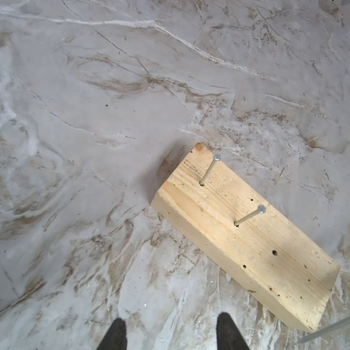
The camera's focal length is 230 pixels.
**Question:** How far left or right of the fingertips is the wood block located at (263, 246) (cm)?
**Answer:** That's 10.2cm right.

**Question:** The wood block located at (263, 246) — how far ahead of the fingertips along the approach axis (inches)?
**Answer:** Approximately 4.9in.

